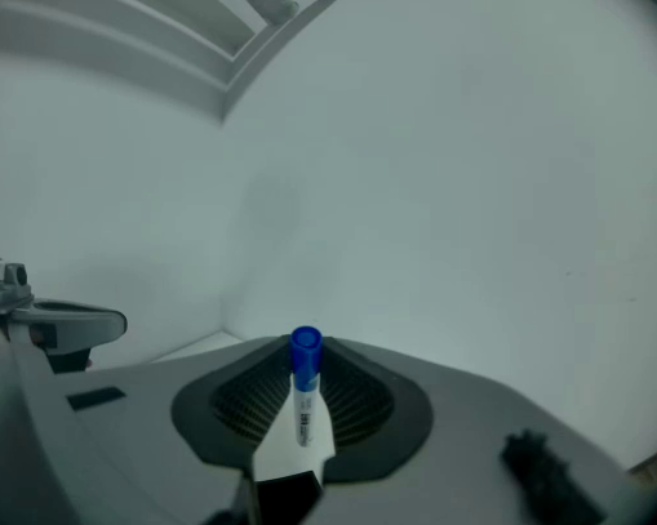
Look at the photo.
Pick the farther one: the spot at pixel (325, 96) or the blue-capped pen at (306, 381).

spot at pixel (325, 96)

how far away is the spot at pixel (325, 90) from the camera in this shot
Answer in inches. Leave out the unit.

16.8

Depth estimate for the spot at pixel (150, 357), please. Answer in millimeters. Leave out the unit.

456

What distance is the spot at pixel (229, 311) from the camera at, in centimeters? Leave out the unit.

66.7

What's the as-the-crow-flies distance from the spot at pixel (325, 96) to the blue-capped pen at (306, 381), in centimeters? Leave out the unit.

62.0

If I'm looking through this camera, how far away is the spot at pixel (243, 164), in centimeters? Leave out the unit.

56.7

